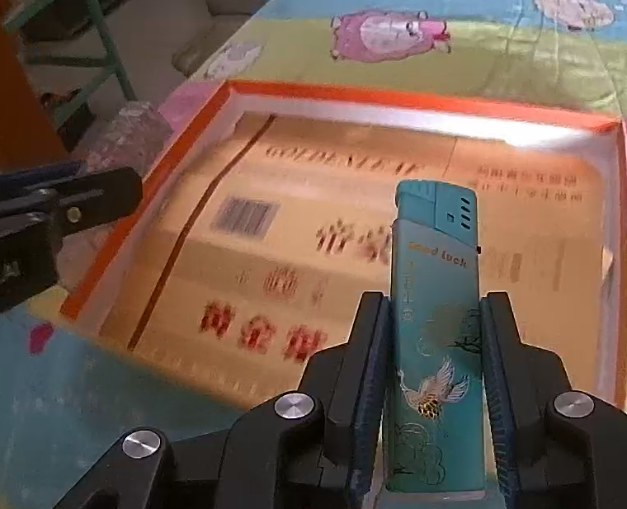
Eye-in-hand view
> Let me know the depth of the surface at column 414, row 495. In centimeters, please.
10.8
> how far away is the surface at column 239, row 370 from the camera in this shot
In centimeters, please.
27.0
> Could you estimate how far the surface at column 334, row 45 is from the camera? In centimeters, please.
45.9
> Seen from the camera, which is farther off, the surface at column 215, row 327 or the surface at column 240, row 199?
surface at column 240, row 199
